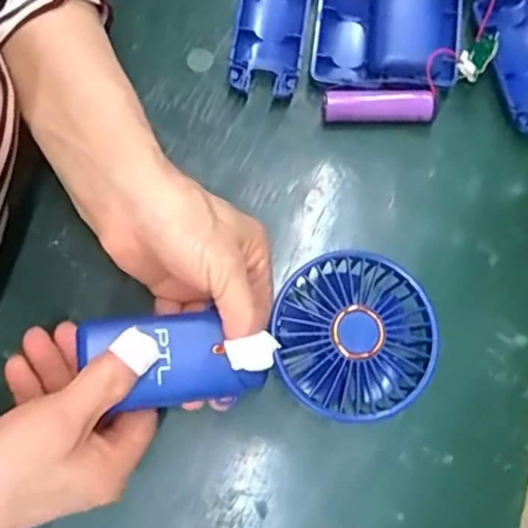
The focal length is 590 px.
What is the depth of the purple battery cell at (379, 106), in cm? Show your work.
Endpoints: (322, 106), (436, 106)
Actual size ≈ 7.0 cm
Apparent size = 436 − 322 = 114 px
Distance from the camera = focal length × actual size / apparent size = 590 × 7.0 / 114 = 36.2 cm
